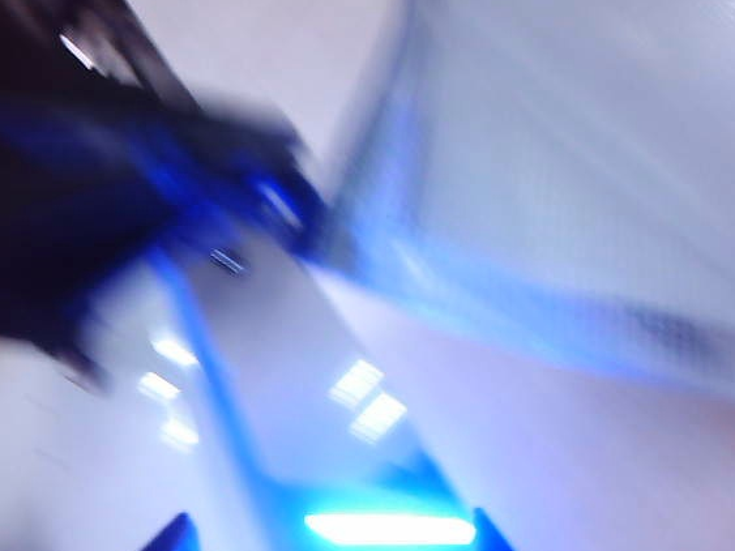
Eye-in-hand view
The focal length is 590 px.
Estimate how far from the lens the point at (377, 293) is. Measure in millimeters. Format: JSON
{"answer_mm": 310}

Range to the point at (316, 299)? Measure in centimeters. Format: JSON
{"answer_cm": 34}

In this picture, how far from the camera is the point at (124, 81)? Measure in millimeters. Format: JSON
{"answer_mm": 114}

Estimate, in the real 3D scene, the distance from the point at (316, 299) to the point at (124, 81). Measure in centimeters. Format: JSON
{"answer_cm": 23}

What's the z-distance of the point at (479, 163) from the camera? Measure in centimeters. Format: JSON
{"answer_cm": 29}

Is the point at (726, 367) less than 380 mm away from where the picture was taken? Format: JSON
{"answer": true}

